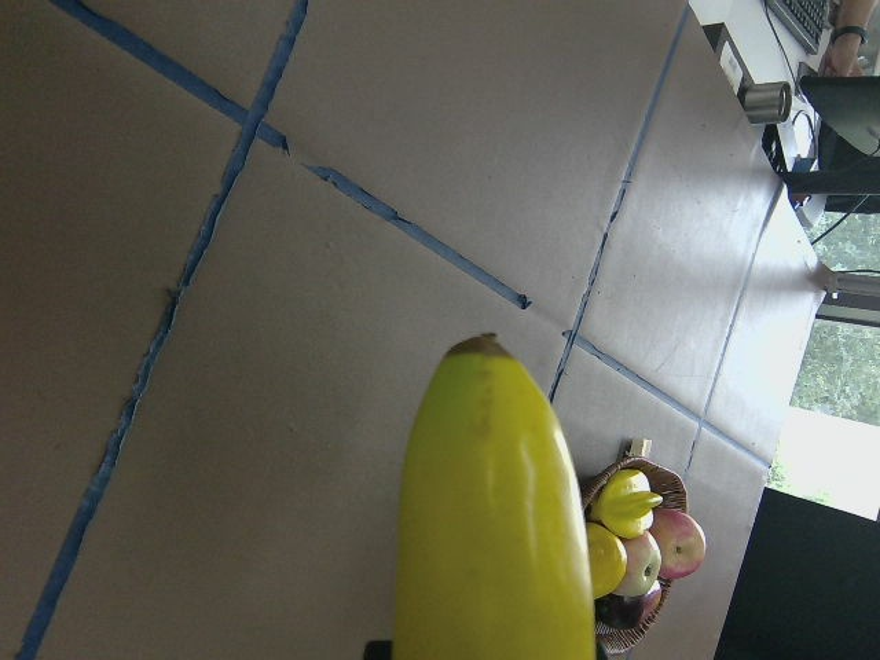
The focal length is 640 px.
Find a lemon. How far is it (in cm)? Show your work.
Pixel: (607, 549)
Endpoints: (605, 528), (610, 591)
Size in pixels = sqrt((610 - 605)^2 + (591 - 528)^2) = 63 px
Physical size: about 6.2 cm
Distance from the camera = focal length * physical size / size in pixels = 640 * 6.2 / 63 = 63.0 cm
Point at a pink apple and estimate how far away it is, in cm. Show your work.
Pixel: (679, 536)
Endpoints: (677, 510), (677, 578)
Size in pixels = 578 - 510 = 68 px
Physical size: about 8.0 cm
Distance from the camera = focal length * physical size / size in pixels = 640 * 8.0 / 68 = 75.3 cm
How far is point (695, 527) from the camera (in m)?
0.80
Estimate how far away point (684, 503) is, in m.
0.84
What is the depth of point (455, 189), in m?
0.50
